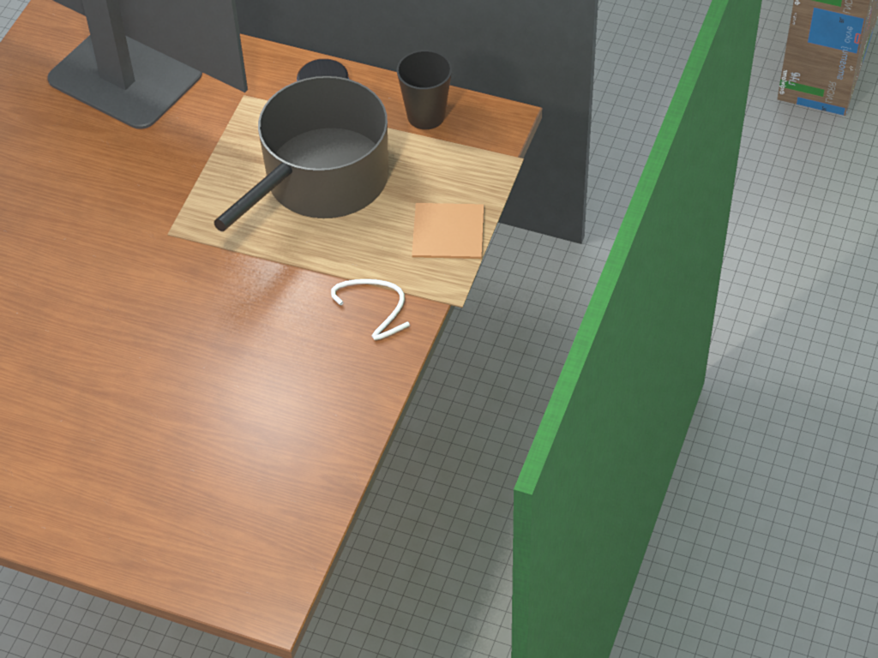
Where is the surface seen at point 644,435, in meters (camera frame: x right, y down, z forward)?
(0.304, 0.158, 2.779)

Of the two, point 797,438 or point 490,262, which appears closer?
point 797,438

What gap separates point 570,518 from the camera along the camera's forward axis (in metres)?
2.262

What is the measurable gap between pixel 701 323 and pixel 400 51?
2.570 ft

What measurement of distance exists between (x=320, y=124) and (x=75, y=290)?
0.485m

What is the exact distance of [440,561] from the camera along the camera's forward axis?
10.744ft

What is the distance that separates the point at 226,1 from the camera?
280.0 centimetres

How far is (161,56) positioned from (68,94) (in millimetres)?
168

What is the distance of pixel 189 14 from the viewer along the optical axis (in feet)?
9.455

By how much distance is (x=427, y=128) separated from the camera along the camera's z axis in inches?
119.52

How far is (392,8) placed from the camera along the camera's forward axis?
133.35 inches

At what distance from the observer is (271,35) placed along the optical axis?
3.559 m

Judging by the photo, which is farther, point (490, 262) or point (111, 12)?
point (490, 262)

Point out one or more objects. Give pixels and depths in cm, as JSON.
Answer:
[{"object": "tile", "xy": [448, 230], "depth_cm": 289.6}]

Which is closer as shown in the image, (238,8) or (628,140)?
(238,8)

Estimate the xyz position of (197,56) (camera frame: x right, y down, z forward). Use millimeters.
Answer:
(-380, -428, 2952)

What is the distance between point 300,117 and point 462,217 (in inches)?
12.60

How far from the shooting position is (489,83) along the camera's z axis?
11.315 feet
